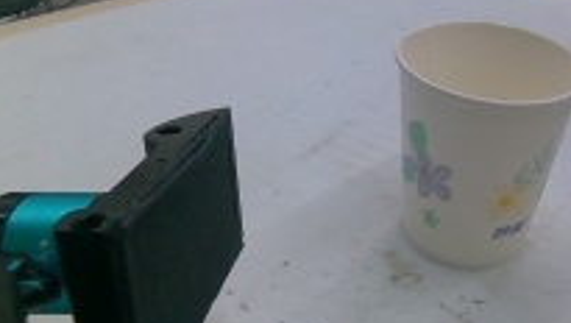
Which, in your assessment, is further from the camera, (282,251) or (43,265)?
(282,251)

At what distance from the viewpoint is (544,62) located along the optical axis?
226 millimetres

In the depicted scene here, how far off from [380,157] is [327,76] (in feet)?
0.318

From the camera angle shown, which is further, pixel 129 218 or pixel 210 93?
pixel 210 93

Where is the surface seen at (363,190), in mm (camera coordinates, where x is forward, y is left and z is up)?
(283, -37, -14)

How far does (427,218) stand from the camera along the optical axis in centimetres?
23.2

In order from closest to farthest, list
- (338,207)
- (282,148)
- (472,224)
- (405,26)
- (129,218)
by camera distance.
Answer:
(129,218), (472,224), (338,207), (282,148), (405,26)

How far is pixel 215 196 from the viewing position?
9.7cm

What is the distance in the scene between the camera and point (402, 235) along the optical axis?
0.838 ft

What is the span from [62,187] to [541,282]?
0.212 metres

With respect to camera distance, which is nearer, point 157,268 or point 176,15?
point 157,268

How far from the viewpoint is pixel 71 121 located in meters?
0.345

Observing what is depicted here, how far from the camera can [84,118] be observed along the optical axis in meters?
0.346

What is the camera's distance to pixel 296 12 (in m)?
0.482

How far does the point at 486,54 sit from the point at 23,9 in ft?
3.467

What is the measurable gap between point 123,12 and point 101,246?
0.440 meters

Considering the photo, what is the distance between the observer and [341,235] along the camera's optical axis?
0.258 m

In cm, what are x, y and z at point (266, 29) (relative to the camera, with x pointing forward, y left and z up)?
(45.2, 1.3, 9.7)

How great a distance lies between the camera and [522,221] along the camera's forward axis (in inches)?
8.86

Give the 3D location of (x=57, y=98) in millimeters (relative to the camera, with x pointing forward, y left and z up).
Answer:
(367, 124, 35)

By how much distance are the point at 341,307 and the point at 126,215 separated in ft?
0.535

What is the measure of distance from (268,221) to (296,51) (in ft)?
0.599

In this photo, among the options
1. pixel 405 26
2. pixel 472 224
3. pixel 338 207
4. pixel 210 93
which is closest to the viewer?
pixel 472 224
